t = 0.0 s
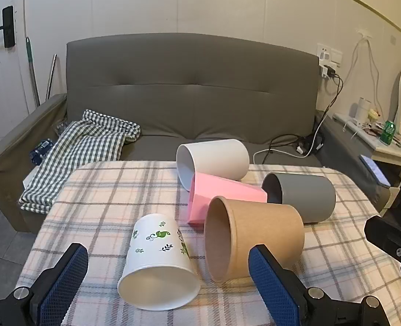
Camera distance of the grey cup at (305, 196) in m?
0.269

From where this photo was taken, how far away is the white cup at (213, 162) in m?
0.323

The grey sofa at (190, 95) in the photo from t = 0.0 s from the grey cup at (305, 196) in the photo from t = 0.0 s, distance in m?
0.737

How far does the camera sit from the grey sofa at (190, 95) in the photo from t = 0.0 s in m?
0.911

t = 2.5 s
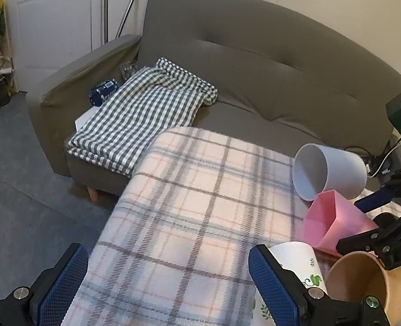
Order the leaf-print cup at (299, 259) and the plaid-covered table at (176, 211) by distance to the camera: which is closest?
leaf-print cup

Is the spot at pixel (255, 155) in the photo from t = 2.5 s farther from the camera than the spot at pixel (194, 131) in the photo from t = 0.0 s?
nope

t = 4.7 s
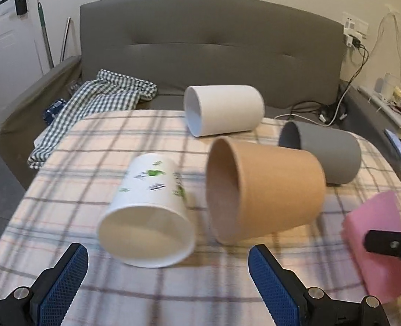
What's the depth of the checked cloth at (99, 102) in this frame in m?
0.699

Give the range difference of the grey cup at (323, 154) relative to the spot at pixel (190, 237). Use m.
0.074

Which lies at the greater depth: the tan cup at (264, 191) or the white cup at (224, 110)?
white cup

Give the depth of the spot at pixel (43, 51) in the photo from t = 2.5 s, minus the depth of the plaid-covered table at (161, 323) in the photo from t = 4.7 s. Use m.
0.914

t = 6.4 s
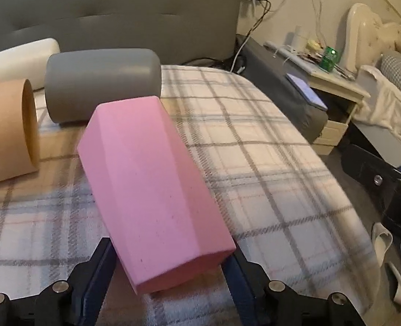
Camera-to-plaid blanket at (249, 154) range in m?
0.209

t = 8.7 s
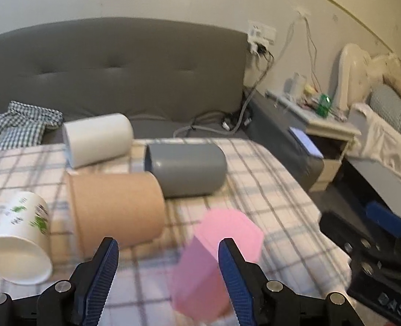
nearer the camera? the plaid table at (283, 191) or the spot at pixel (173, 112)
plaid table at (283, 191)

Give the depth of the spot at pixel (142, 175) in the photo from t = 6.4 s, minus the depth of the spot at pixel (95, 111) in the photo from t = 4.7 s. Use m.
-0.580

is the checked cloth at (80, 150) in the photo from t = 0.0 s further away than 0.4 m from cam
yep

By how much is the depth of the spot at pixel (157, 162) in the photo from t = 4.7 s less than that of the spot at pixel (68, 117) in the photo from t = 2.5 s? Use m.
0.399

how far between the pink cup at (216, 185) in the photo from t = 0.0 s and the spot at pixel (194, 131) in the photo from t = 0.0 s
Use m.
0.725

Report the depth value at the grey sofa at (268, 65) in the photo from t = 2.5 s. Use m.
0.767

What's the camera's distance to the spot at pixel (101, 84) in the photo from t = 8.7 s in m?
0.822

